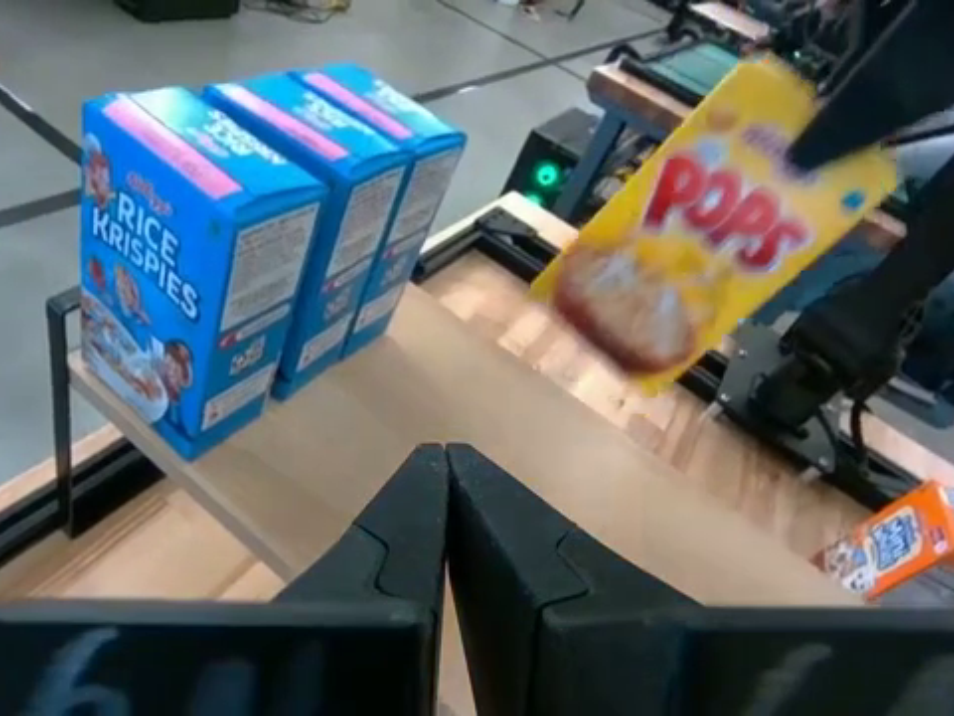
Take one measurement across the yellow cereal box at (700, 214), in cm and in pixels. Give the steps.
Physical span ≈ 7.1 cm
Edges: (648, 162), (776, 290)
Apparent span = √((776 − 648)² + (290 − 162)²) = 181 px
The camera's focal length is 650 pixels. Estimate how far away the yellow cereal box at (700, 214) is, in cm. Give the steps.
Distance = focal length × physical span / apparent span = 650 × 7.1 / 181 = 25.5 cm
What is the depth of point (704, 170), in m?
0.25
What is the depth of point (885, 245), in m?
1.37
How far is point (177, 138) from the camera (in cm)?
20.2
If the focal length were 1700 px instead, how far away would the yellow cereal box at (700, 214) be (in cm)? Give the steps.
Distance = focal length × physical span / apparent span = 1700 × 7.1 / 181 = 66.7 cm
